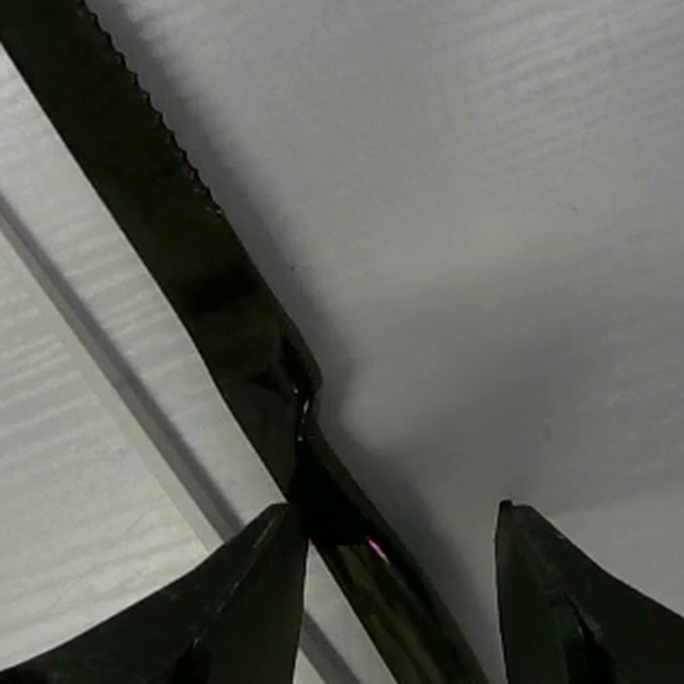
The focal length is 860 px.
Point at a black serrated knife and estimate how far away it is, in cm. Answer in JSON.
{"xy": [59, 46], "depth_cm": 12.2}
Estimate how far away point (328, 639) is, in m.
0.16
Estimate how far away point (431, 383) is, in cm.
14.3
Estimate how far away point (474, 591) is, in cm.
15.8
